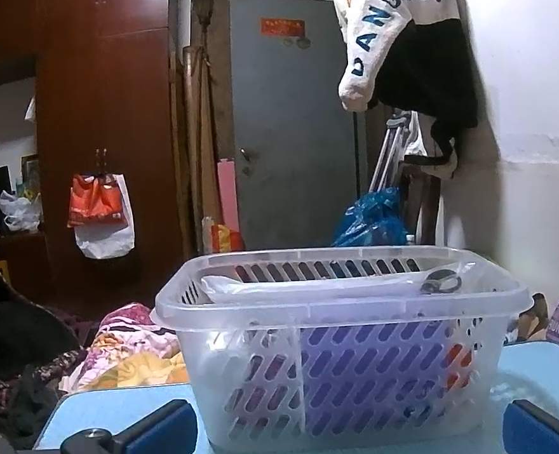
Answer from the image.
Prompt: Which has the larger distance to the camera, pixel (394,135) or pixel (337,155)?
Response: pixel (337,155)

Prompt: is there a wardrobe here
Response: yes

